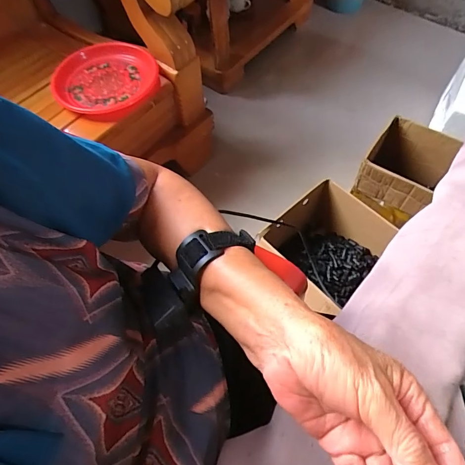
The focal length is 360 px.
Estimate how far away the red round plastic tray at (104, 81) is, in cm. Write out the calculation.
Edge pixels: (50, 81), (160, 81)
Physical size ≈ 24.0 cm
Size in the image = 160 - 50 = 110 px
Depth = focal length × physical size / size in the image = 360 × 24.0 / 110 = 78.5 cm
